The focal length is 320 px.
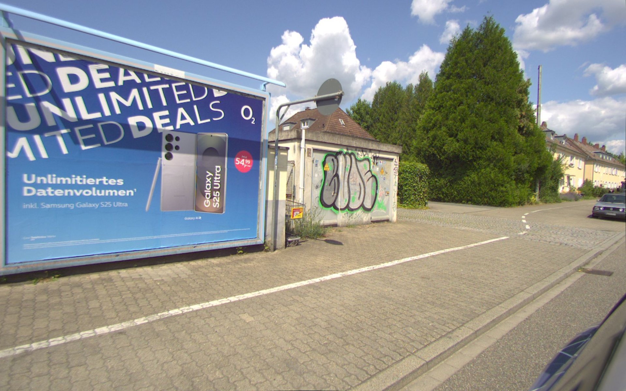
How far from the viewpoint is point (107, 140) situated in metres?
4.53

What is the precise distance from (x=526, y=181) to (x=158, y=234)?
84.4 feet

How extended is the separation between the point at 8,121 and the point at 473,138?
78.3ft

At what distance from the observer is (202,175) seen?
548cm

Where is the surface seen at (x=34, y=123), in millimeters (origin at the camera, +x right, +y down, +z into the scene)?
(-3429, -829, 4044)

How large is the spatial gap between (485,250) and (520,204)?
1933 cm

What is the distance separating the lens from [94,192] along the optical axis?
4.49 meters

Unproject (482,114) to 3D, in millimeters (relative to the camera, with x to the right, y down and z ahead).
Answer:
(12239, -5260, 22866)

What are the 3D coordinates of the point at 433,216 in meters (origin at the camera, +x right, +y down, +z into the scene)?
(5.65, 1.09, 14.72)

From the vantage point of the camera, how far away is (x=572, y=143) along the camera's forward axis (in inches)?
1892

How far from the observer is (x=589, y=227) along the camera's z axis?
13.1 metres

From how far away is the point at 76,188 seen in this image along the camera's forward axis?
172 inches

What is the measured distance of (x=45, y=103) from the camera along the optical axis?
4100 millimetres

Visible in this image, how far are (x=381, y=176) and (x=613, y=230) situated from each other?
960 centimetres

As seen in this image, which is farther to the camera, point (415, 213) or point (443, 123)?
point (443, 123)

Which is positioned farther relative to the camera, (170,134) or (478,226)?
(478,226)

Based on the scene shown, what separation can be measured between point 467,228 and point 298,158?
639 centimetres

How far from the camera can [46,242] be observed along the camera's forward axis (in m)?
4.19

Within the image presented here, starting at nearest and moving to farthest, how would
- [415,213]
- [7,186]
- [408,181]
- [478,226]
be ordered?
[7,186] → [478,226] → [415,213] → [408,181]

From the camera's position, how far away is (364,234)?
8.76m

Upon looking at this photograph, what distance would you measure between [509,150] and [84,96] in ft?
80.1

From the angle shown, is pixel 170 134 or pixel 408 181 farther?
pixel 408 181

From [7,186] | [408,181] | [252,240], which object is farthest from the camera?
[408,181]
